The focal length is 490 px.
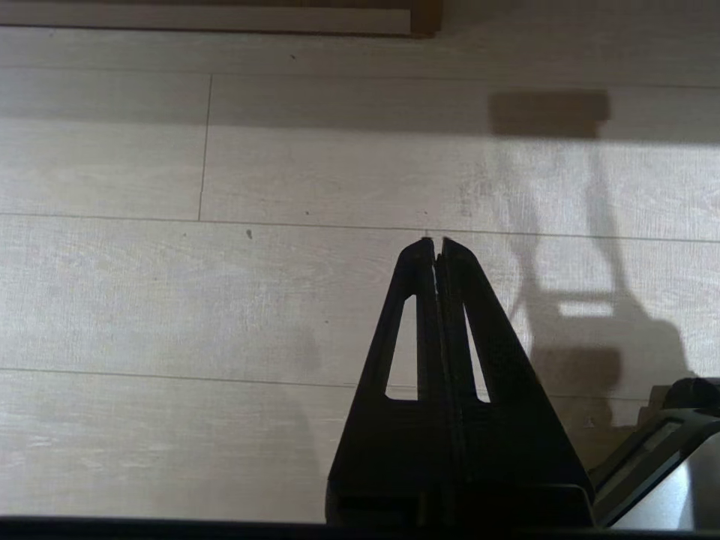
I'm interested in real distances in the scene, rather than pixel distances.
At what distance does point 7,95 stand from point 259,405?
1.717 ft

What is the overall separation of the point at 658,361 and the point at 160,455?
61.8 cm

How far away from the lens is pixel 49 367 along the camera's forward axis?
638mm

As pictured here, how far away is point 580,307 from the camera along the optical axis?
57.8 cm

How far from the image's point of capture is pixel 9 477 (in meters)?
0.63

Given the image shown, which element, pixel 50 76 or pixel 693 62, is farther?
pixel 50 76

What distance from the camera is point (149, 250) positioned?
2.093 feet

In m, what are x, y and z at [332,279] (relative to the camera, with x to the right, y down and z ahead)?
(-0.032, 0.011, 0.611)

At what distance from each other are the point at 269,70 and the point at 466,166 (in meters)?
0.28

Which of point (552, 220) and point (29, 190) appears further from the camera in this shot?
point (29, 190)

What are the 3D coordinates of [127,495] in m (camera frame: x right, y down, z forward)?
(-0.282, 0.276, 0.613)

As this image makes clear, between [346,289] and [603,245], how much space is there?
1.054 feet

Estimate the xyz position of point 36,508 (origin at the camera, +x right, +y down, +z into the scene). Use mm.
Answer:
(-393, 291, 619)

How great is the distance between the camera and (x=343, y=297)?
60.8 cm

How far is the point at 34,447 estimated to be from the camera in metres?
0.63

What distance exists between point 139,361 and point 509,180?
0.51m

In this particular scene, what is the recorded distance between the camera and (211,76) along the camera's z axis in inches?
25.52

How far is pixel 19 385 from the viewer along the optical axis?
0.64 meters

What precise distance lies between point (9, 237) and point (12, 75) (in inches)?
8.43

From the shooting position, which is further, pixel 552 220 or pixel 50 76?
pixel 50 76

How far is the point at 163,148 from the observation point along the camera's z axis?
0.65 m
